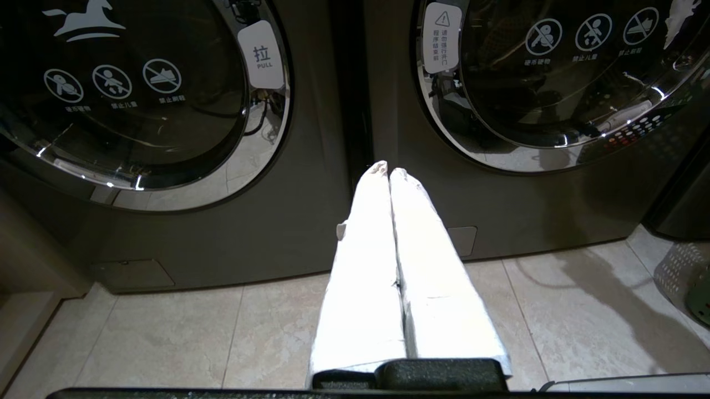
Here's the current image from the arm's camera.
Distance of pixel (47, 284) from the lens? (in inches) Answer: 36.6 in.
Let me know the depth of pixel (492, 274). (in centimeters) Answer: Somewhere near 87.7 cm.
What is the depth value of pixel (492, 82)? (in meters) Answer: About 0.584 m from the camera.
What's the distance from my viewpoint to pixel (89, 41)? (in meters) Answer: About 0.515 m.
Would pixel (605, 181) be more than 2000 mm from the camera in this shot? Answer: No
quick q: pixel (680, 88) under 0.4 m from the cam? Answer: No
